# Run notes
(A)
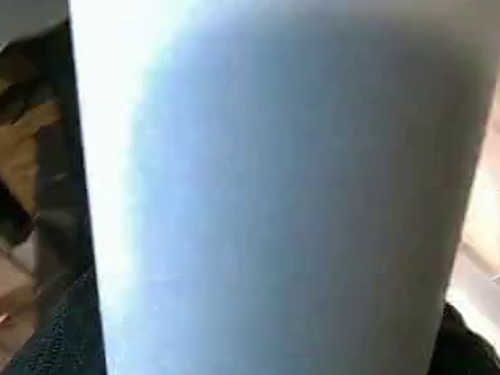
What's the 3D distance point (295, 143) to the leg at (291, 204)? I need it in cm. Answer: Approximately 0.6 cm.
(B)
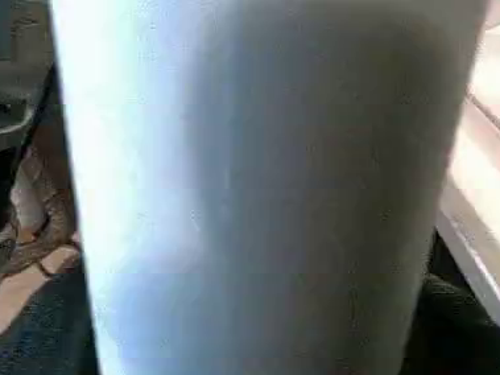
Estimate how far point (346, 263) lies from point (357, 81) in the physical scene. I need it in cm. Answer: Approximately 1.8 cm.
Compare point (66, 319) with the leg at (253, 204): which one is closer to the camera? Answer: The leg at (253, 204).
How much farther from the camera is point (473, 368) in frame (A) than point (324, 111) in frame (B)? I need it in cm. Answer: 2.2 cm.
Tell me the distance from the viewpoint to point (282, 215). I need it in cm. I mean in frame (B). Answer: Approximately 4.9 cm.
